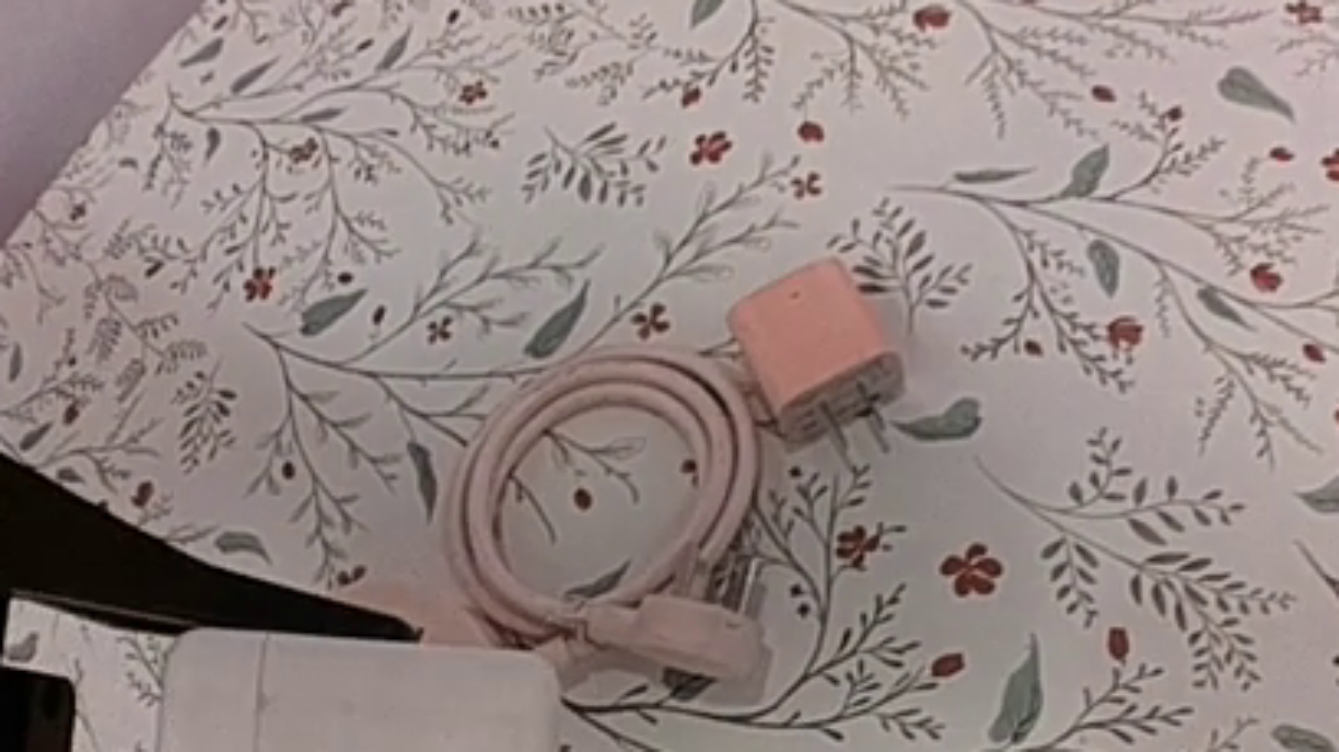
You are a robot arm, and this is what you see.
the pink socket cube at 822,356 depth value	13.2 inches
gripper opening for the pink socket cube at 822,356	1.6 inches
